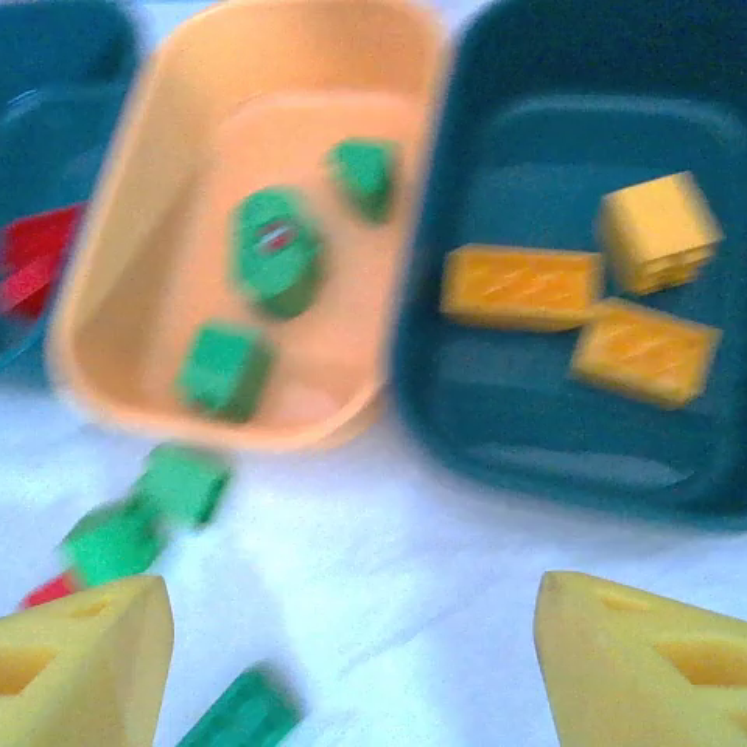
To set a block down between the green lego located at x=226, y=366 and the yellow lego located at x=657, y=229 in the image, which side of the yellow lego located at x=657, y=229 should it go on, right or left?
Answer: Left.
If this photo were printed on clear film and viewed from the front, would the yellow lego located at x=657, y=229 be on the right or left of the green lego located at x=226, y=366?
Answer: Right.
